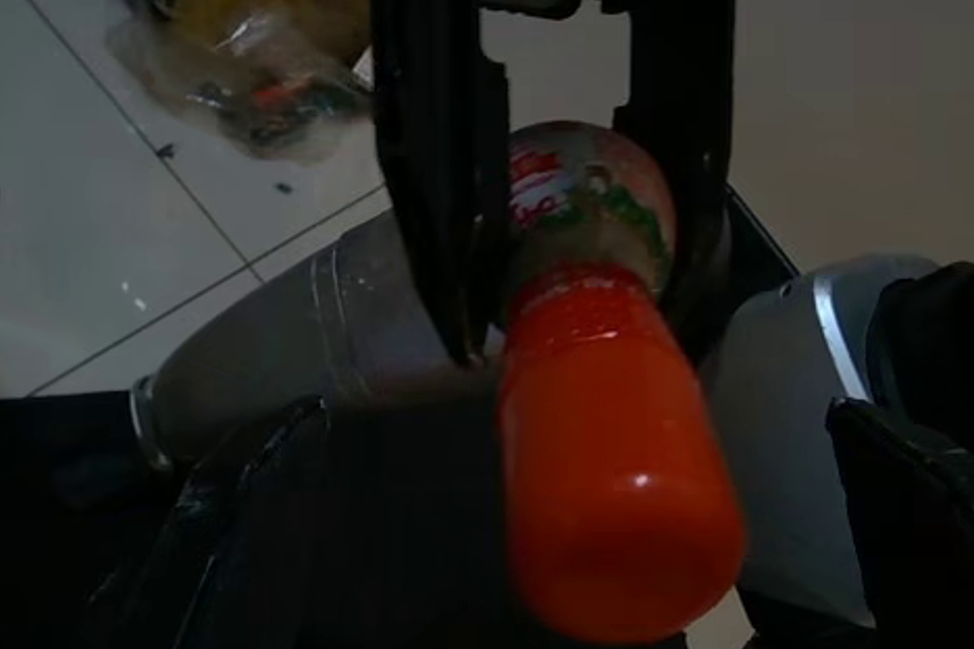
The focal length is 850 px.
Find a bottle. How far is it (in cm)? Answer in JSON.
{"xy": [623, 516], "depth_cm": 8.7}
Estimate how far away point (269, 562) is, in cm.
8.8
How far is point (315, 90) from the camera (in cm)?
95.6
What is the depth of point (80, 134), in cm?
89.7
